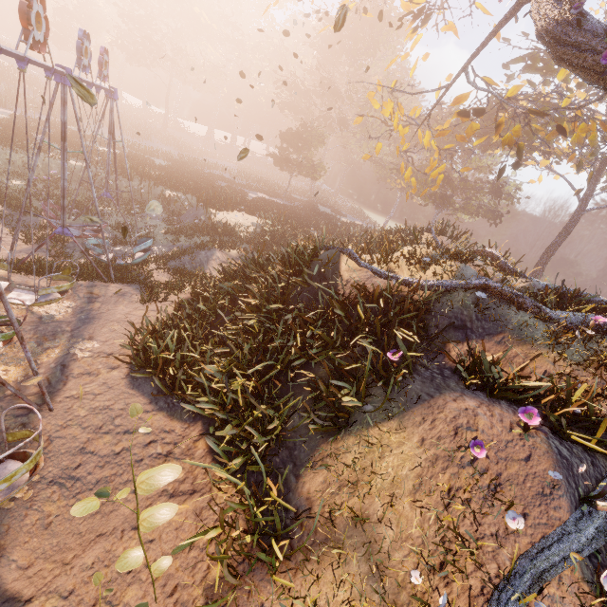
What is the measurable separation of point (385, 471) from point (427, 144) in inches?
779

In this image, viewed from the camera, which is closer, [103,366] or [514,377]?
[514,377]

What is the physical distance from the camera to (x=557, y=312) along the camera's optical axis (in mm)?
7754

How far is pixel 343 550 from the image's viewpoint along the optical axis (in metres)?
4.74

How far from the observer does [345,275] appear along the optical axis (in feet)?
27.6

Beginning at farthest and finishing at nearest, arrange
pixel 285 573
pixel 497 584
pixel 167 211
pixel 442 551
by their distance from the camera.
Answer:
pixel 167 211 > pixel 285 573 > pixel 442 551 > pixel 497 584

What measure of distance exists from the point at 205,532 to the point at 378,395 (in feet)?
12.7

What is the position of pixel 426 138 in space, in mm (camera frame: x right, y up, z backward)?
(7645, 10242, -18891)

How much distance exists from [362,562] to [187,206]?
20735mm

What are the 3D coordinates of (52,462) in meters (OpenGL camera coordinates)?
(-4.74, -3.00, -5.74)

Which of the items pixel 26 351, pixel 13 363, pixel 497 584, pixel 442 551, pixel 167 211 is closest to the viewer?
pixel 497 584

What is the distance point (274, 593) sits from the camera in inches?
176

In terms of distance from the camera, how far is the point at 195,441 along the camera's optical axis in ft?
22.2

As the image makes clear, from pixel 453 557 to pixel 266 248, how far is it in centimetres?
1737

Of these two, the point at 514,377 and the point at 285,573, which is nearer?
the point at 285,573

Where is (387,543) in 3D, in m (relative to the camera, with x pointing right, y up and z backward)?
(1.27, -3.63, -4.59)

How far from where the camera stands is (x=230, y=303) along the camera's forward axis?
10008 millimetres

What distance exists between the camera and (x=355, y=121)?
61.7 ft

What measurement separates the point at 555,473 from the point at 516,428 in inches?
32.5

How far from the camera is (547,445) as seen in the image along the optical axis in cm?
498

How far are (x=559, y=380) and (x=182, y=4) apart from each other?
65.0 meters

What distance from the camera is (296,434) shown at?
6.41 m

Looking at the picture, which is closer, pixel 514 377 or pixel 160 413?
pixel 514 377
